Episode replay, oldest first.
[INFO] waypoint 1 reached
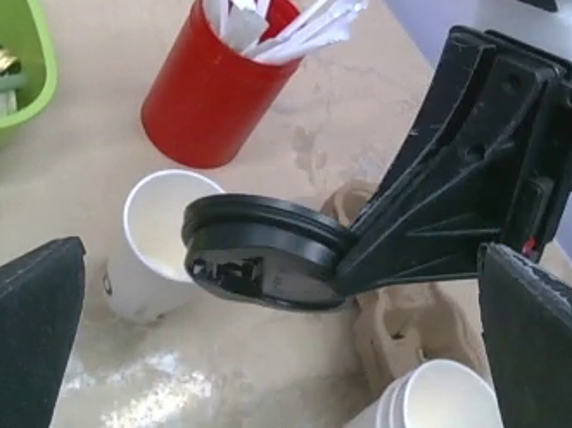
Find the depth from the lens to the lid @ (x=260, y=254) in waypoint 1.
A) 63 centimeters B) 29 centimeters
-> B) 29 centimeters
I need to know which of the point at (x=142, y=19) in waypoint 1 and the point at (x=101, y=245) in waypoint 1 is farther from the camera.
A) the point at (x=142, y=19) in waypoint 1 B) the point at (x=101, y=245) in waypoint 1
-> A) the point at (x=142, y=19) in waypoint 1
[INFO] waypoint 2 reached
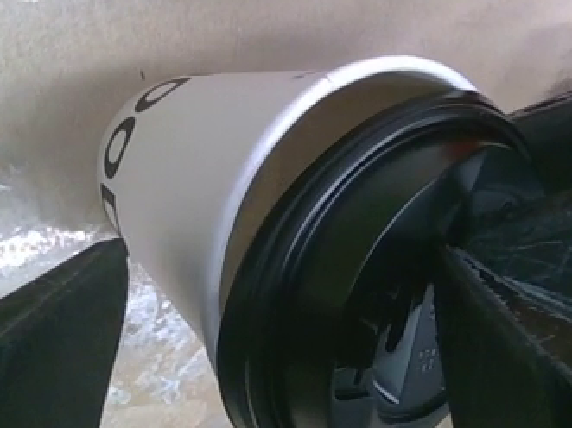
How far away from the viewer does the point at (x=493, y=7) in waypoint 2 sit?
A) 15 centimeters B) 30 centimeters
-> B) 30 centimeters
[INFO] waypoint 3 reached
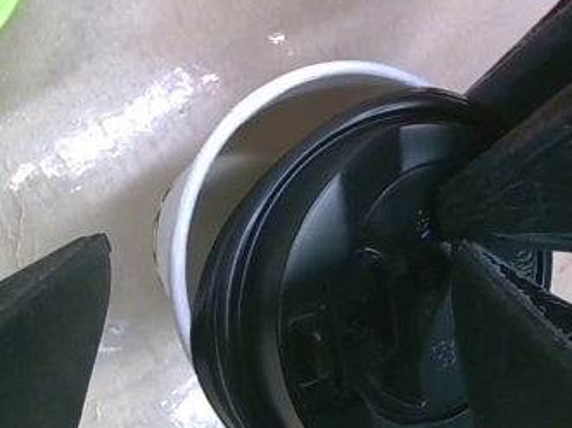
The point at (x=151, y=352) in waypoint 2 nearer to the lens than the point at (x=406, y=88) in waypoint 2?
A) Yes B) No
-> B) No
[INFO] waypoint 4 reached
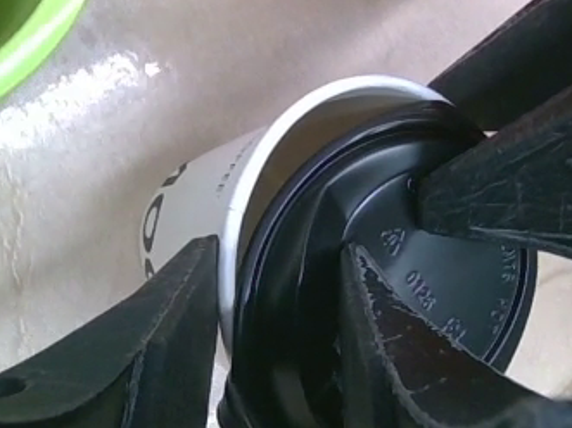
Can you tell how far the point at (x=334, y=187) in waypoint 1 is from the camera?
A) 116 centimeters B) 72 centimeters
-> B) 72 centimeters
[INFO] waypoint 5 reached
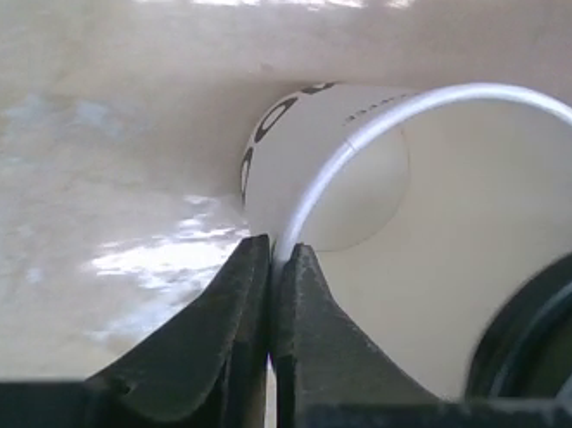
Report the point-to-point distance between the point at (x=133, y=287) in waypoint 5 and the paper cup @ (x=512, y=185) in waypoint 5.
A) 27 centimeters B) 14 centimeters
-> B) 14 centimeters
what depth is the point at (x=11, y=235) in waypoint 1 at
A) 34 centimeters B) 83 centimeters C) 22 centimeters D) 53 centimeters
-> D) 53 centimeters
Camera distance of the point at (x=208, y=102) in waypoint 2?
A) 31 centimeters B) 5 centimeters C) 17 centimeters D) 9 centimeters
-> C) 17 centimeters
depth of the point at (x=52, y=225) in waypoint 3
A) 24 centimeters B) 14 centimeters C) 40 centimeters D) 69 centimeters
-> A) 24 centimeters
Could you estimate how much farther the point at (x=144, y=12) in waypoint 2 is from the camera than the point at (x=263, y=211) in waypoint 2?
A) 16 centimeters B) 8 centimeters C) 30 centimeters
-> B) 8 centimeters
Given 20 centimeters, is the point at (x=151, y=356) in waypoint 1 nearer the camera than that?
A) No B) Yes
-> A) No
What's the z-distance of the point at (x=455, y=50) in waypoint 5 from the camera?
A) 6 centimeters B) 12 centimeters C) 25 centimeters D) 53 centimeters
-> C) 25 centimeters
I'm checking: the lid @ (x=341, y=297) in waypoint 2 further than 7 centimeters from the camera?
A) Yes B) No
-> A) Yes
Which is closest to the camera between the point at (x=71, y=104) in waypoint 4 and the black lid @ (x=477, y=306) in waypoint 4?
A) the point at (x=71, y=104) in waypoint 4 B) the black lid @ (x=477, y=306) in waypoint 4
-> B) the black lid @ (x=477, y=306) in waypoint 4
